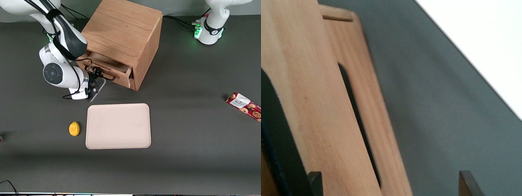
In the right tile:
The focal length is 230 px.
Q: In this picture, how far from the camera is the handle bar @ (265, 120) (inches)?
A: 4.0
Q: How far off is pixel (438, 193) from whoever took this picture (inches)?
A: 15.3
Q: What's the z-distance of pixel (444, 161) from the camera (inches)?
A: 14.6
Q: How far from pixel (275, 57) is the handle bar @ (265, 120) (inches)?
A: 3.0
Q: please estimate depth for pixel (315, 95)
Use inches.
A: 7.2
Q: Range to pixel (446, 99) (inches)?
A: 13.5
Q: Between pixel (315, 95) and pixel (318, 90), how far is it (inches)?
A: 0.2
